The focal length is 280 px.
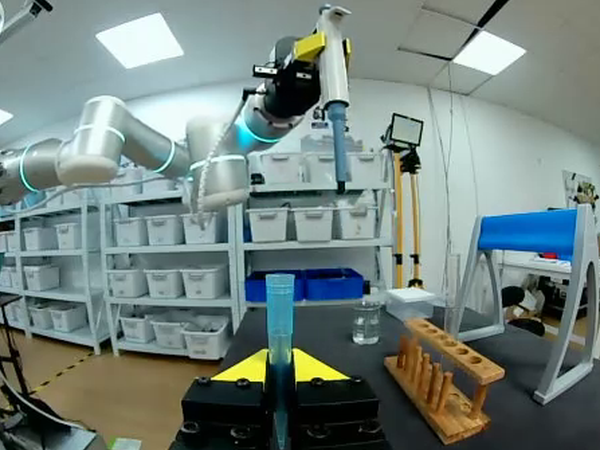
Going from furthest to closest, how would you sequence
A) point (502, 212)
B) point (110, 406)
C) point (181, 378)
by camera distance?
point (502, 212), point (181, 378), point (110, 406)

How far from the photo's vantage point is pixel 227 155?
18.68 inches

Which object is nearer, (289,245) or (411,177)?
(289,245)

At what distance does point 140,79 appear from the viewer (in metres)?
2.289

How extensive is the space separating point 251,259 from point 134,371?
55.71 inches

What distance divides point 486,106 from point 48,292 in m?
5.398

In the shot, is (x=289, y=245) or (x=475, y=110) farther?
(x=475, y=110)

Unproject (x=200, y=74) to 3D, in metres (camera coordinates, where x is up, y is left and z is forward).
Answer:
(1.536, 0.963, 2.440)

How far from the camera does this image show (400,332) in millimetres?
616

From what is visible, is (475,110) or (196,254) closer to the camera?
(196,254)

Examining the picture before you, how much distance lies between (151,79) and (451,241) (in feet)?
11.408

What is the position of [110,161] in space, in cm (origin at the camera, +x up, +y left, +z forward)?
(13.8, 37.9, 47.3)

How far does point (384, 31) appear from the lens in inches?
74.21

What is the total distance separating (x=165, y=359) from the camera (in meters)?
1.975

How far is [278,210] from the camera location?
6.435 ft

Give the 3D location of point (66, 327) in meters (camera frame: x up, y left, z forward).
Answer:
(-0.960, 2.308, 1.955)

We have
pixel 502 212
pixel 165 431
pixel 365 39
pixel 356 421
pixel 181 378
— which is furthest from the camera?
pixel 502 212

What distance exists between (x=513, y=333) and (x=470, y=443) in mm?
414

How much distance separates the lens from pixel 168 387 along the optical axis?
5.007 feet

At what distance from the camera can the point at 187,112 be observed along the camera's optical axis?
258.7 centimetres

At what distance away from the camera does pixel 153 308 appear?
2234 millimetres

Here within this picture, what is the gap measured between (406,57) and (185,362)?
3.347 meters

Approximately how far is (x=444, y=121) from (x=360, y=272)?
1916 mm
